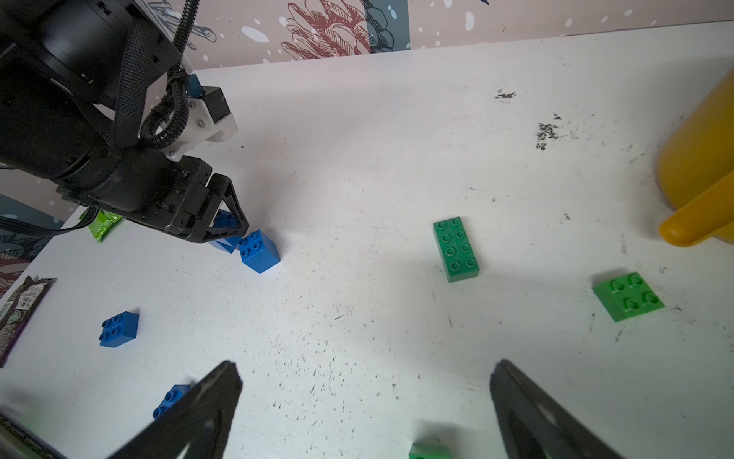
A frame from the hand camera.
[request] If this photo were mirrored top-to-bottom, would the small blue brick at (118, 327) appear on the right or left of the green oblong studded brick at (452, 240)?
[reply] left
[request] From the camera's view, the small blue brick at (118, 327) is not on which side of the green oblong studded brick at (452, 240): left or right?
[reply] right
